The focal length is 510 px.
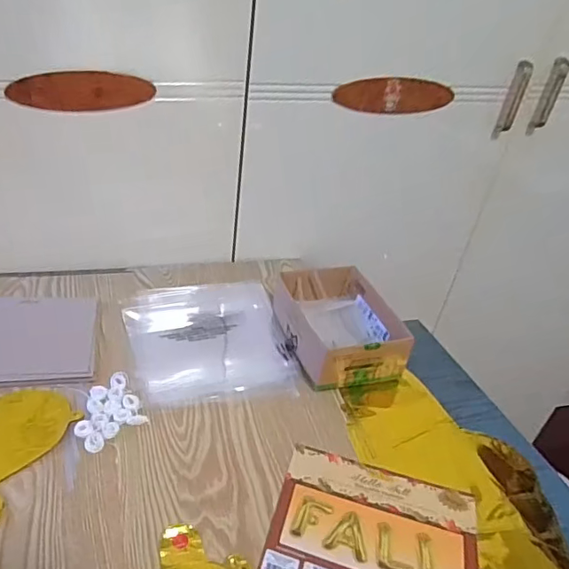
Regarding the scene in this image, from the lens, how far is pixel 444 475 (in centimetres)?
59.5

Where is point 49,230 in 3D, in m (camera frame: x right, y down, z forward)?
(-0.377, -0.084, 0.792)

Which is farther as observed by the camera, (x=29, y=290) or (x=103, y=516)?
(x=29, y=290)

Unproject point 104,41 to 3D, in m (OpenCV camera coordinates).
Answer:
(-0.241, -0.317, 0.693)

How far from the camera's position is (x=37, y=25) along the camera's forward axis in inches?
26.10

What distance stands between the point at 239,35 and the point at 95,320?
1.455 feet

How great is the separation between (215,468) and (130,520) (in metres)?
0.11

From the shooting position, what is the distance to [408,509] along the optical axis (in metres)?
0.54

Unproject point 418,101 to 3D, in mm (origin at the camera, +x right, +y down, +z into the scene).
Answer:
(202, -278, 876)

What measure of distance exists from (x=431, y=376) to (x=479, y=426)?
10.3 cm

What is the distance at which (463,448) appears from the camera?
0.63 metres

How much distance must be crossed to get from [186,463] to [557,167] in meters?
1.27

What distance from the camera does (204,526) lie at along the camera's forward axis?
474 millimetres

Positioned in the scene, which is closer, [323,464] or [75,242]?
[323,464]

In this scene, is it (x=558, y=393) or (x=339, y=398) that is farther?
(x=558, y=393)

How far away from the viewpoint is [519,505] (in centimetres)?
59.1

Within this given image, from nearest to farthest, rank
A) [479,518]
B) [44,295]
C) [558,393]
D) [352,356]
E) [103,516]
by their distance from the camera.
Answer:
1. [103,516]
2. [479,518]
3. [352,356]
4. [44,295]
5. [558,393]

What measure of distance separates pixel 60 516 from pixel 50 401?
158 millimetres

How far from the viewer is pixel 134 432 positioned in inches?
21.99

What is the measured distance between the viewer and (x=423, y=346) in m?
0.83

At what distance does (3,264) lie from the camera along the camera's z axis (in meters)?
0.78

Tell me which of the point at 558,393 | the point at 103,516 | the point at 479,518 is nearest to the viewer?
the point at 103,516

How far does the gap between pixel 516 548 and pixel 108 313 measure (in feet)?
1.90
